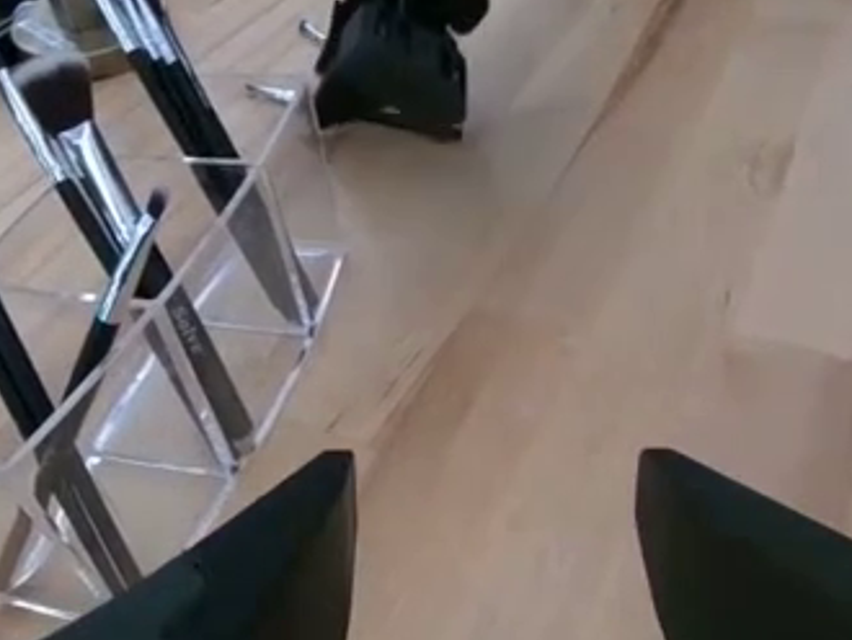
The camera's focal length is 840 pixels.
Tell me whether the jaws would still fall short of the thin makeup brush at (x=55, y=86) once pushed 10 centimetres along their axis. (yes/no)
yes

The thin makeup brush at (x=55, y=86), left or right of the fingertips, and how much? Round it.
13 centimetres left

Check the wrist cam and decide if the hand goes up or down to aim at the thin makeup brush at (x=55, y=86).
up

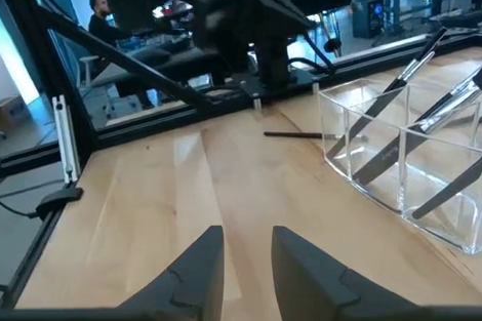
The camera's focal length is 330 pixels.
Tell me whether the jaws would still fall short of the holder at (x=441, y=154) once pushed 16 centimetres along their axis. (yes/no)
yes

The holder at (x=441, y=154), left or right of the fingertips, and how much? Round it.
21 centimetres right

